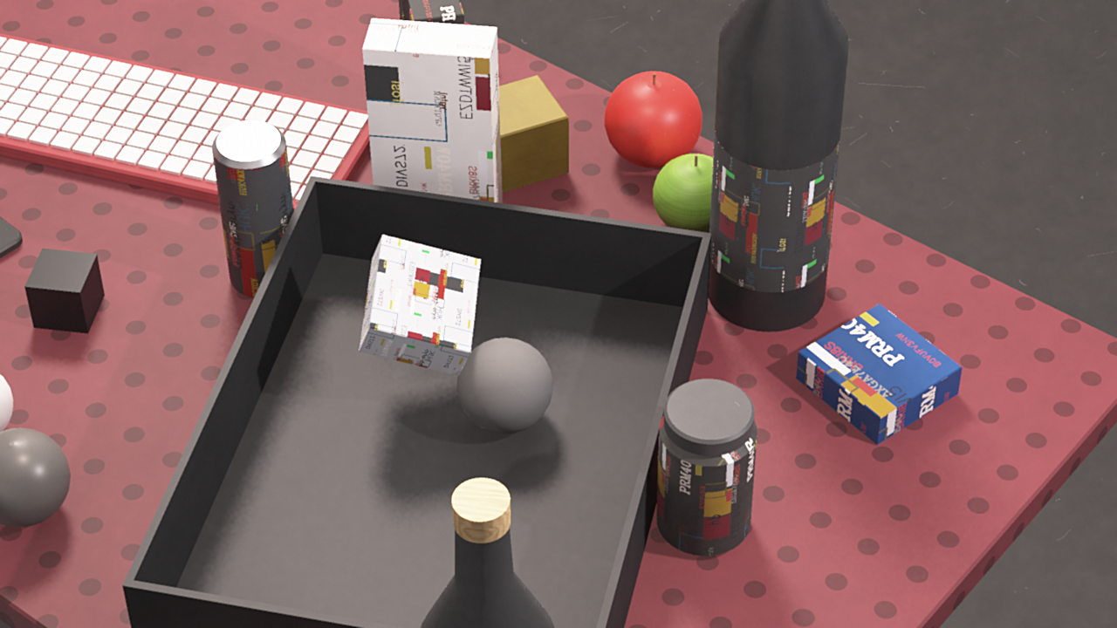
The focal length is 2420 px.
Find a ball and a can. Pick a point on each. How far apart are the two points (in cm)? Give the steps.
Ball: pixel (504, 385), depth: about 164.5 cm
Can: pixel (252, 198), depth: about 172.2 cm
Difference in the image plane: about 22.4 cm
Depth difference = 172.2 - 164.5 = 7.7 cm
Distance = sqrt(difference in the image plane^2 + depth difference^2) = sqrt(22.4^2 + 7.7^2) = 23.7 cm
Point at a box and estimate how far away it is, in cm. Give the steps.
Position in the image: (878, 373)
Edges: (830, 333), (927, 412)
Size in pixels = sqrt((927 - 830)^2 + (412 - 333)^2) = 125 px
Actual size: about 8.9 cm
Depth = focal length * actual size / size in pixels = 2420 * 8.9 / 125 = 172.3 cm
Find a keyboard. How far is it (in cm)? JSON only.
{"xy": [156, 121], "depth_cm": 192.0}
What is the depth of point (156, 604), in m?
1.51
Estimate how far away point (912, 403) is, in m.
1.68
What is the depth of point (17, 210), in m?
1.87
